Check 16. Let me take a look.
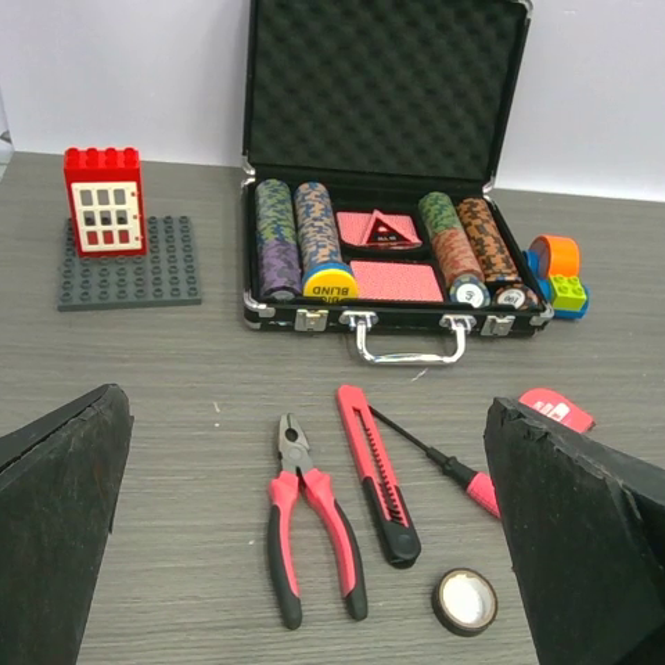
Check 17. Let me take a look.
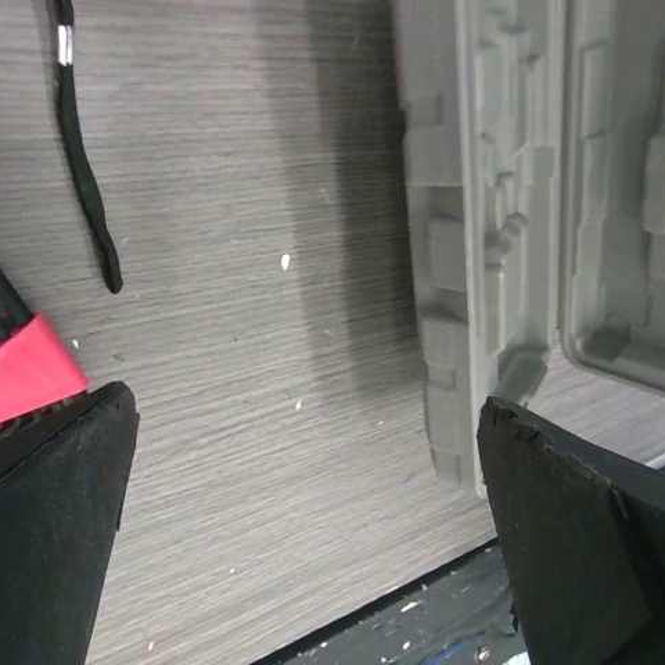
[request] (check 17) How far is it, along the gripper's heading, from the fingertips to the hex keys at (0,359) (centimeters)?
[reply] ~2.6 centimetres
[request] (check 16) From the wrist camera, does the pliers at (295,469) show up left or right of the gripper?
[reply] Left
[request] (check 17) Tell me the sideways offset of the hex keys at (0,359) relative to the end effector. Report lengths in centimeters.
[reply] 9.1 centimetres left
